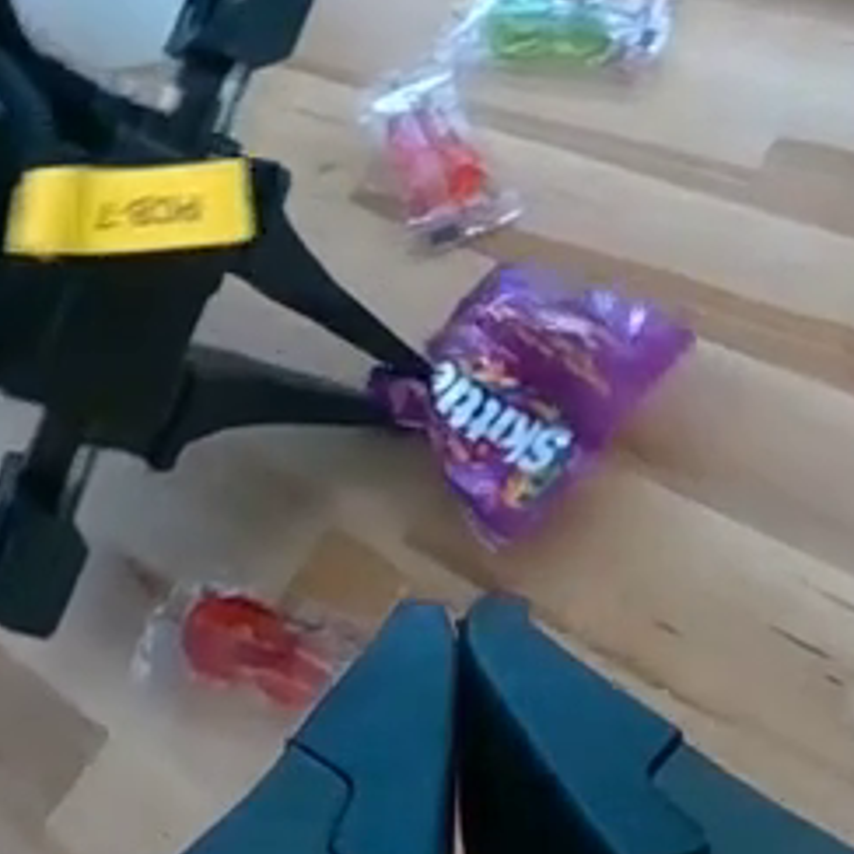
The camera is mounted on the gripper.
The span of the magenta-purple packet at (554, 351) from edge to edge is 66 mm.
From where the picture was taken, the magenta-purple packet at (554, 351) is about 301 mm away.
